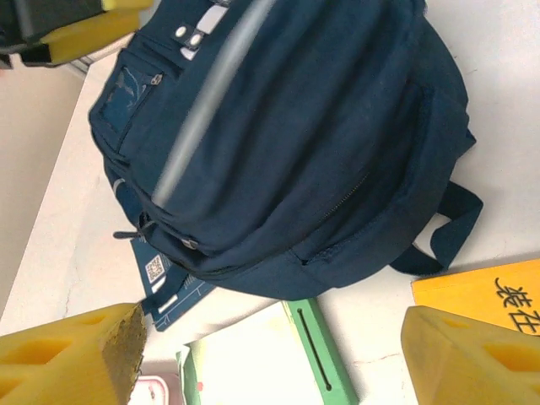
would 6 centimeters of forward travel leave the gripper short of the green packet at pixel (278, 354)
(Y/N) Y
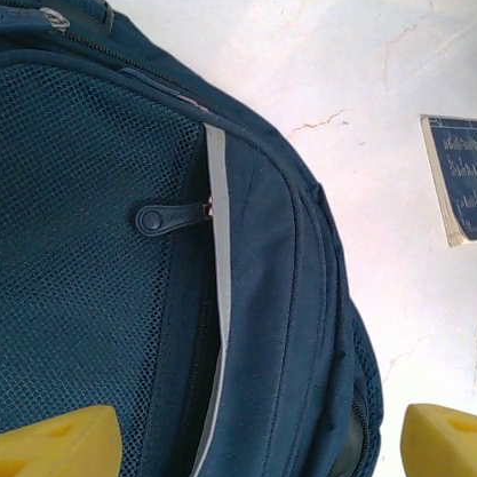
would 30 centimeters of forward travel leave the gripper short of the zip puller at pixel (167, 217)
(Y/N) N
